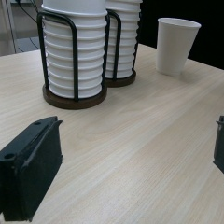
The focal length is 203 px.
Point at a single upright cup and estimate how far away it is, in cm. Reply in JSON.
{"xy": [176, 44], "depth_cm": 38.9}
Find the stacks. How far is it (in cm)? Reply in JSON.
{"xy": [62, 54], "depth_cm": 25.3}
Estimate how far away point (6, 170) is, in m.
0.061
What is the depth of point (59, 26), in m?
0.237
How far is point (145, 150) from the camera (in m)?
0.242
